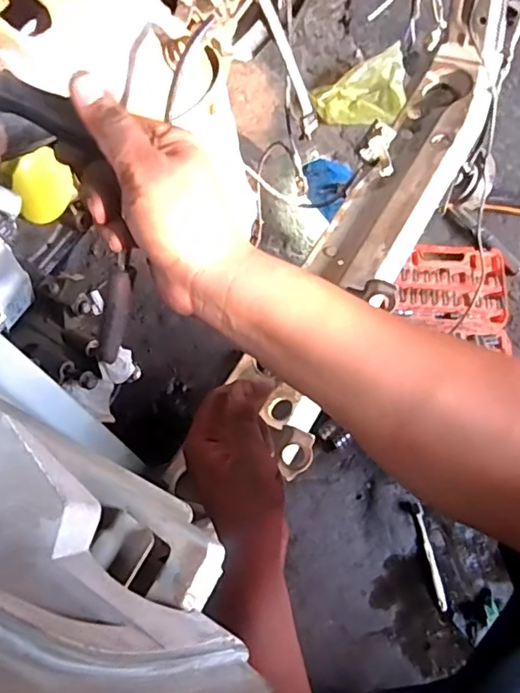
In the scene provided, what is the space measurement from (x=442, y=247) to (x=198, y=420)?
0.95m

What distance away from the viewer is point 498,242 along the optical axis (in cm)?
122.9

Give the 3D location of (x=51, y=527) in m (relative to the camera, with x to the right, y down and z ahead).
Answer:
(-0.061, 0.053, 0.159)

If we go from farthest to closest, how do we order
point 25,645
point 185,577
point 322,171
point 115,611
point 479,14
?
1. point 322,171
2. point 479,14
3. point 185,577
4. point 115,611
5. point 25,645

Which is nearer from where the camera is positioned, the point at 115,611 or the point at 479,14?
the point at 115,611

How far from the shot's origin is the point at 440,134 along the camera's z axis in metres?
0.71

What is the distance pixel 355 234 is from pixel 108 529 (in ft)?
1.81

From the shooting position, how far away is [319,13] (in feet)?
5.35

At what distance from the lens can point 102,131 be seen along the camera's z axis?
1.034 ft

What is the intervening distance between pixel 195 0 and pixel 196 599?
569 mm

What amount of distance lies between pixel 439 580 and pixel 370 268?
61.0 centimetres

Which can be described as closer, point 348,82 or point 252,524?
point 252,524

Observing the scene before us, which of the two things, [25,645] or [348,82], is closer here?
[25,645]

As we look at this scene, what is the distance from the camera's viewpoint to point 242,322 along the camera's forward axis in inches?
13.00

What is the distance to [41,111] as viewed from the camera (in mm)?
343

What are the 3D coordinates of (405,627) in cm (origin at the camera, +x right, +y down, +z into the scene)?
(24.8, 47.8, 91.1)

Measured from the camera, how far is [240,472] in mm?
399

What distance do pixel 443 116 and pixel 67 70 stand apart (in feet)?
1.61

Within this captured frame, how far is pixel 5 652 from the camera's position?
0.396ft

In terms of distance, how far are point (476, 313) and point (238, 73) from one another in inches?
36.42

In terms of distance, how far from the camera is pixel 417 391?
308mm

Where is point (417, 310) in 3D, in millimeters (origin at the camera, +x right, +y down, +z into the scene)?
(333, -74, 1170)

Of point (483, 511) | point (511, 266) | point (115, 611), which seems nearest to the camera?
point (115, 611)
